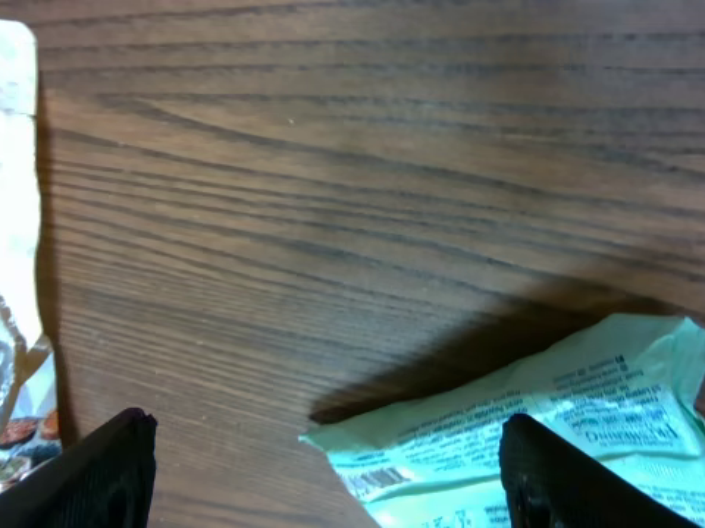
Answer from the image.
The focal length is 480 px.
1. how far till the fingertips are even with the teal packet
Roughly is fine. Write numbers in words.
two centimetres
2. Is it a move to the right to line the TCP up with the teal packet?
yep
